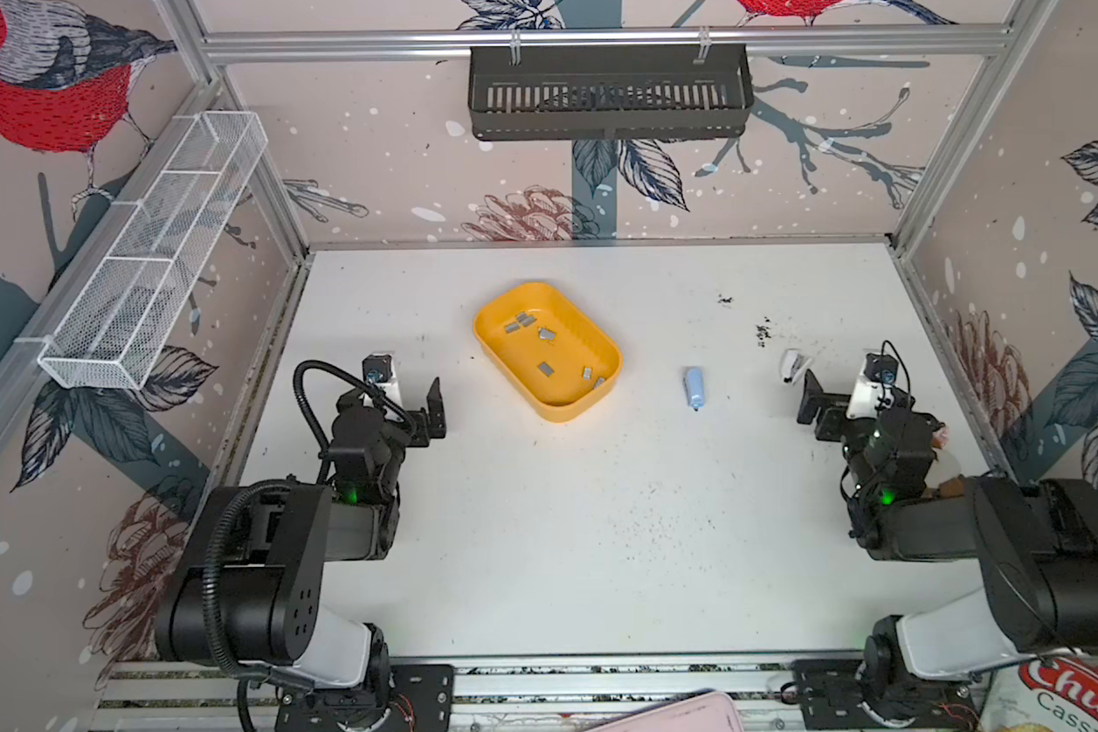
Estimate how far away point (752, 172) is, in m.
1.168
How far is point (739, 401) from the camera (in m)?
1.011
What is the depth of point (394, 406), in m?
0.786
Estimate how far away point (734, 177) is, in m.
1.173
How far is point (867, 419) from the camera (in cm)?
81.2
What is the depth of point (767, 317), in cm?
111.4
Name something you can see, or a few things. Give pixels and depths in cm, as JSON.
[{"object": "black hanging wire basket", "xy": [562, 94], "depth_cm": 107.5}]
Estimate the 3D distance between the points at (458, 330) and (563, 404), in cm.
27.9
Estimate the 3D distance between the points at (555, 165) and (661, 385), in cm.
44.0
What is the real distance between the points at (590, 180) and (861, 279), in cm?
53.8
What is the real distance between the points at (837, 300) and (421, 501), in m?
0.786
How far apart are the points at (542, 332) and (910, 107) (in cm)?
71.9
